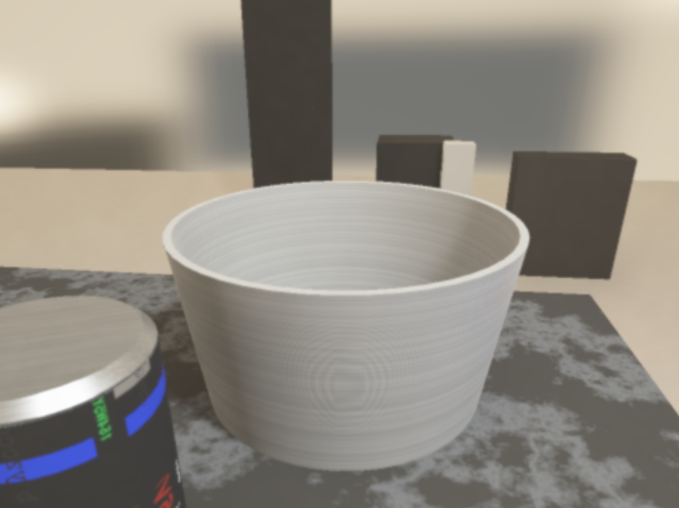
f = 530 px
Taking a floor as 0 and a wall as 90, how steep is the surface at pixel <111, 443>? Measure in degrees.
90
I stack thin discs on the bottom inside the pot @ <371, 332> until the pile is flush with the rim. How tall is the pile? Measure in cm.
10.0
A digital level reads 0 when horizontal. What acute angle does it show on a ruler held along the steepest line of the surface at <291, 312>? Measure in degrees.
82
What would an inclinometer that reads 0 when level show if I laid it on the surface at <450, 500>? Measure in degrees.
0
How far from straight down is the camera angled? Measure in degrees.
69
